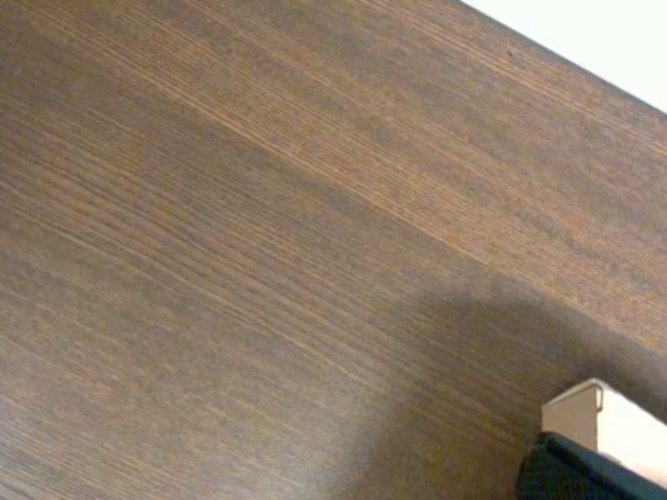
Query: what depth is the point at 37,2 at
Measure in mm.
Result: 333 mm
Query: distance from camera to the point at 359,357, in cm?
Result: 36.2 cm
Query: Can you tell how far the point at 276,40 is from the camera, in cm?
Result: 36.4 cm
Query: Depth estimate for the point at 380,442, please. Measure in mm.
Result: 361 mm
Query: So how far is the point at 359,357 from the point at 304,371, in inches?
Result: 1.4 in
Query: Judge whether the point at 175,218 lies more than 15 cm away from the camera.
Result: yes
